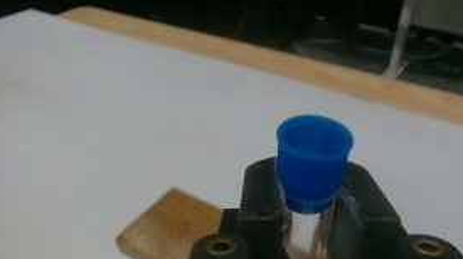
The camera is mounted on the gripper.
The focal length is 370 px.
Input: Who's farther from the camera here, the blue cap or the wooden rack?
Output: The wooden rack.
